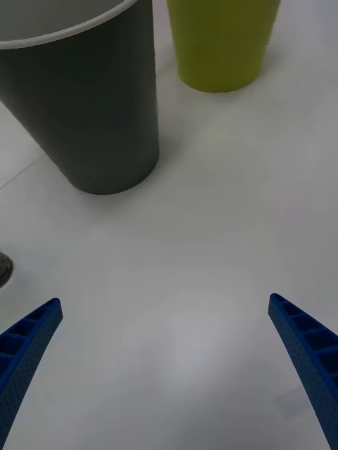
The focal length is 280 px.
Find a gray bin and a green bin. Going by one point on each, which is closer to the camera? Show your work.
Gray bin: at (84, 99), depth ≈ 25.5 cm
Green bin: at (222, 42), depth ≈ 40.9 cm
Depths: 25.5 < 40.9
Closer: gray bin
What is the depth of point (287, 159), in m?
0.407
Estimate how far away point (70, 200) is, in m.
0.410
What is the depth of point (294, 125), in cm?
43.9
